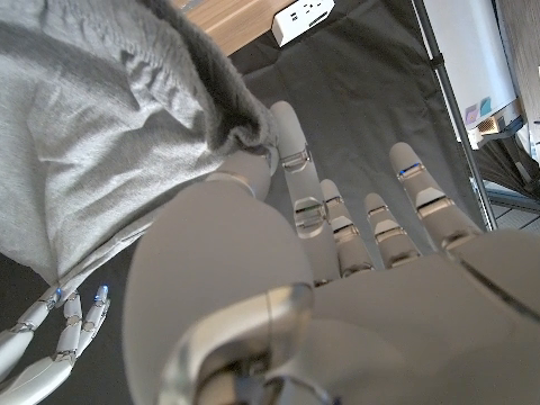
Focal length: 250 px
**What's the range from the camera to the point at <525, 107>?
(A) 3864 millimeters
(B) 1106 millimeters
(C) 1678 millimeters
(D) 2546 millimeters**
B

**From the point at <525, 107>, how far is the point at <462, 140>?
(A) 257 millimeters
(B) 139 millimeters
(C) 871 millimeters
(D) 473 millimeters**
C

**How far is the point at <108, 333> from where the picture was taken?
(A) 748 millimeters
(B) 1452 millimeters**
A

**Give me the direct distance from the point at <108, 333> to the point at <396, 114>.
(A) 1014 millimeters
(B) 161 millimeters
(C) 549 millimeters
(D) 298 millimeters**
A

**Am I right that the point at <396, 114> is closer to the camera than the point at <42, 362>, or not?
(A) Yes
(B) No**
B

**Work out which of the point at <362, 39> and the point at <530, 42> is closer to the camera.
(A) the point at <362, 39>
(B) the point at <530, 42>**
A

